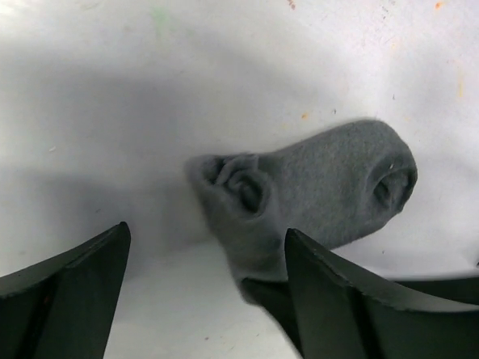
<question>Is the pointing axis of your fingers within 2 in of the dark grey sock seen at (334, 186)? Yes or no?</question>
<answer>no</answer>
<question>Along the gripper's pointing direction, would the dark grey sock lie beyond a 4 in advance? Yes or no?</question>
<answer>no</answer>
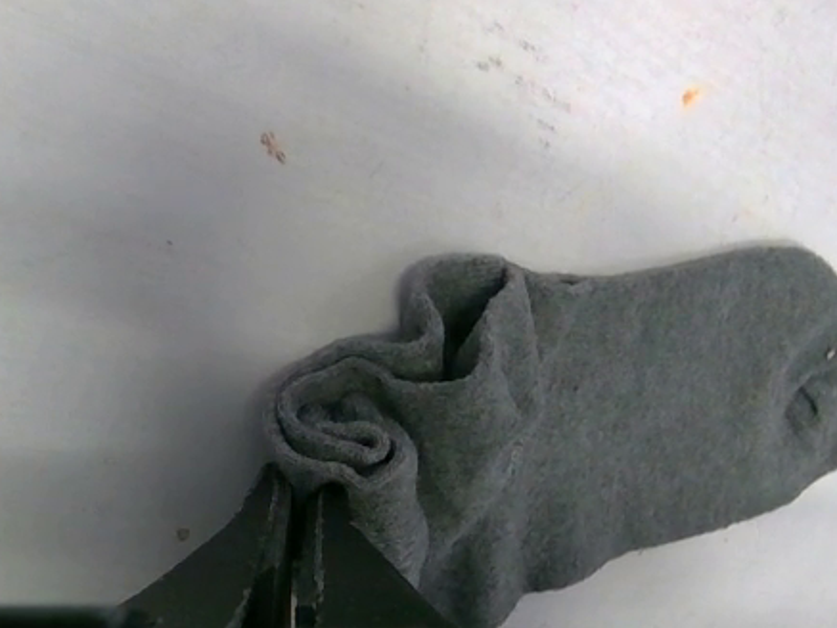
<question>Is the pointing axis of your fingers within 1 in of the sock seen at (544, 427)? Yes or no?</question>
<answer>no</answer>
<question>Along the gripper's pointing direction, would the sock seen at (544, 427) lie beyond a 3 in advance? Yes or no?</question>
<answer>no</answer>
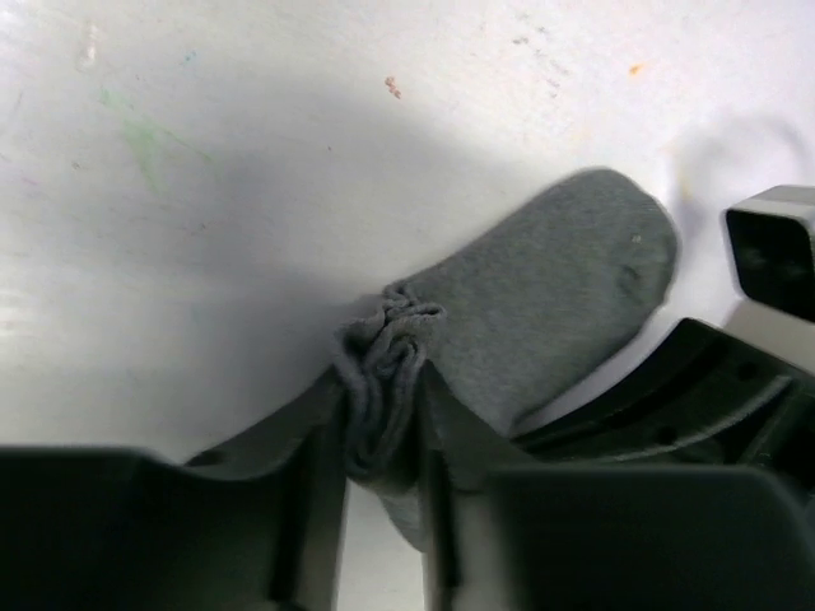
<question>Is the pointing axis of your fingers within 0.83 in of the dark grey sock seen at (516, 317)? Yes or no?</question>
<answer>no</answer>
